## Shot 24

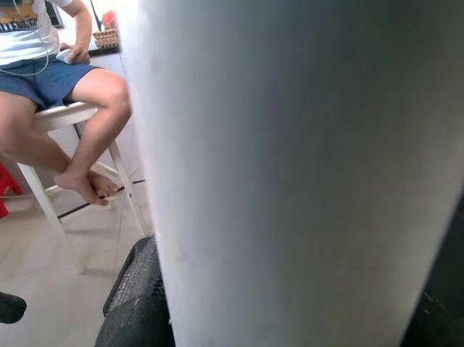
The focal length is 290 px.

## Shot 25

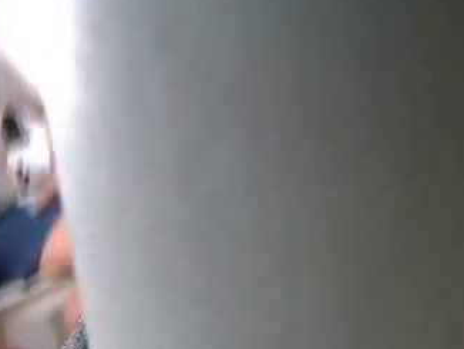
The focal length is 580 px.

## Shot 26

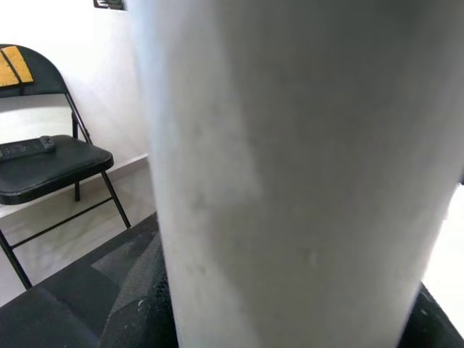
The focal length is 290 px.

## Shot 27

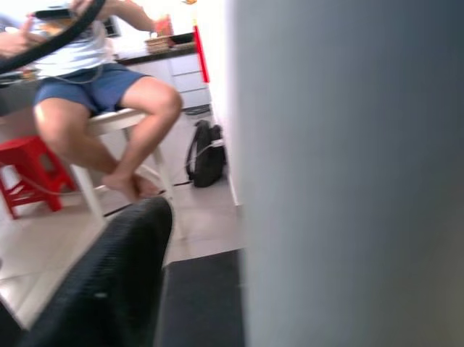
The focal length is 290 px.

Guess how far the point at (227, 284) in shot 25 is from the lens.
5.2 cm
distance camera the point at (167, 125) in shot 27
106.7 cm
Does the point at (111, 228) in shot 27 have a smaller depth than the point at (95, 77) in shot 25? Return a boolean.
false
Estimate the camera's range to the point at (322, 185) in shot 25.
4.7 cm
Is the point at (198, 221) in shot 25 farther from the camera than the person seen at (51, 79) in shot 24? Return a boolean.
false
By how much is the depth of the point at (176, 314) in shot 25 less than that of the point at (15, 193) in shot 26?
73.9 cm
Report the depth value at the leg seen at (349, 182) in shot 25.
4.7 cm
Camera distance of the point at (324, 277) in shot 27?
5.3 cm
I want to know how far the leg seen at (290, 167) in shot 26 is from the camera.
4.7 cm
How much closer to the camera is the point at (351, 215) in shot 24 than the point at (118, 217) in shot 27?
3.2 cm
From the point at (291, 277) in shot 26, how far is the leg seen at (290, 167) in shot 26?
2.1 cm
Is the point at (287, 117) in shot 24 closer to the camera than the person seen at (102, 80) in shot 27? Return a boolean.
true
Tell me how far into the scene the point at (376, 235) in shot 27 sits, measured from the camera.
4.8 cm
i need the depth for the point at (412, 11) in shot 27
4.2 cm
